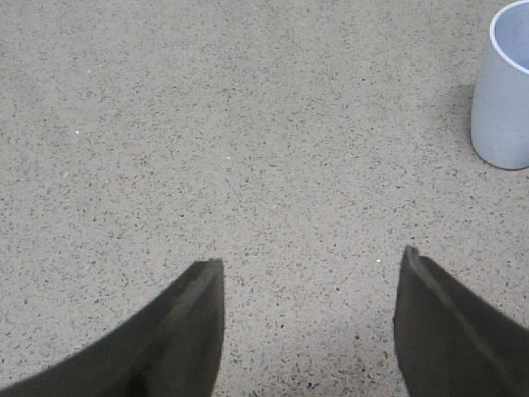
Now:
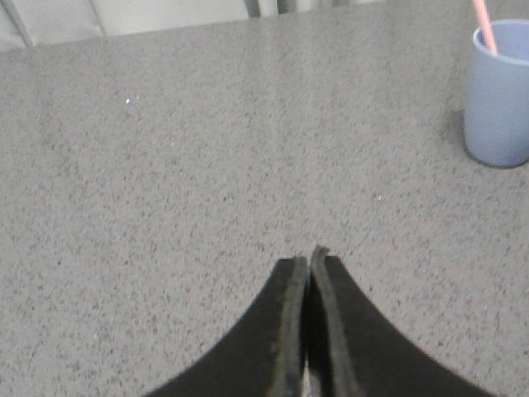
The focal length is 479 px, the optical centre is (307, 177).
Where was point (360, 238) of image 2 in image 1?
[347, 268]
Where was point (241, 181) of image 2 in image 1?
[219, 189]
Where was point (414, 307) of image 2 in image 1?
hidden
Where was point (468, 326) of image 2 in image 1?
hidden
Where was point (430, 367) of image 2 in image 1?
on the gripper
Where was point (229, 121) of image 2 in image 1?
[205, 101]
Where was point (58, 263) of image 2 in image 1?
[26, 300]
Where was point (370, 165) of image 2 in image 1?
[362, 165]
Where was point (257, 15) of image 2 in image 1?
out of view
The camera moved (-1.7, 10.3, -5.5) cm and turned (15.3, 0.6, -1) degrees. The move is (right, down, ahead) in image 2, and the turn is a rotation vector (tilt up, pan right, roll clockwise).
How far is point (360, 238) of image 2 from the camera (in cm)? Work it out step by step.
In image 1: (347, 268)
Lens distortion: small
Corrected for the turn = (347, 268) rotated by (-15.3, -0.6, 1) degrees = (342, 412)
Disparity in y = 412 - 238 = 174 px
Pixels from centre = 412 - 177 = 235 px
Depth = (focal length × move down - pixels from centre × move ahead) / disparity = (479 × 10.3 - 235 × (-5.5)) / 174 = (4933.7 - (-1292.5)) / 174 = 6226.2 / 174 = 35.8 cm
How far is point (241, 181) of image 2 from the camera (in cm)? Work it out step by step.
In image 1: (219, 189)
Lens distortion: small
Corrected for the turn = (219, 189) rotated by (-15.3, -0.6, 1) degrees = (208, 319)
Disparity in y = 319 - 181 = 138 px
Pixels from centre = 319 - 177 = 142 px
Depth = (focal length × move down - pixels from centre × move ahead) / disparity = (479 × 10.3 - 142 × (-5.5)) / 138 = (4933.7 - (-781)) / 138 = 5714.7 / 138 = 41.4 cm
